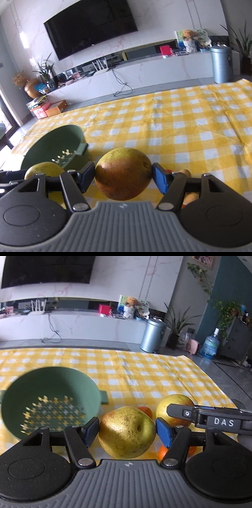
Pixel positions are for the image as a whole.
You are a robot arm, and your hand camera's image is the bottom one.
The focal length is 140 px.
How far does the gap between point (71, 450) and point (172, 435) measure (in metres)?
0.07

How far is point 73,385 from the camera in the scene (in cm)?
32.3

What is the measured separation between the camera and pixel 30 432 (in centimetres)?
24.2

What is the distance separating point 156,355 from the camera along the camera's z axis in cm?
69.1

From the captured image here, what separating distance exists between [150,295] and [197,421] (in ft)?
6.89

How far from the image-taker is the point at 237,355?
263.7 cm

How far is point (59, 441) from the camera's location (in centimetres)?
8.9

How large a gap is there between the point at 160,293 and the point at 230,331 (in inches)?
61.53

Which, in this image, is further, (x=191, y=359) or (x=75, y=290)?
(x=191, y=359)

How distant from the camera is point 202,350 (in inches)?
93.69

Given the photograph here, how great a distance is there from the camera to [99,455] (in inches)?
9.79

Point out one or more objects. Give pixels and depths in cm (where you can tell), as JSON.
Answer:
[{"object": "round green colander", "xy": [50, 399], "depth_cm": 32.2}, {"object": "small orange", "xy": [145, 411]}]

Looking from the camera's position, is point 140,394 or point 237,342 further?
point 237,342

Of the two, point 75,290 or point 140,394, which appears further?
point 75,290

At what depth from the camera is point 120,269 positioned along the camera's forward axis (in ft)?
4.76

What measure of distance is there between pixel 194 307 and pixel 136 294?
1069 millimetres

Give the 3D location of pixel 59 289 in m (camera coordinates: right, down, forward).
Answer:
(-0.842, -1.172, 1.407)

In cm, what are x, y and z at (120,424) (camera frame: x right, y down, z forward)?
(-0.5, 4.0, 13.2)
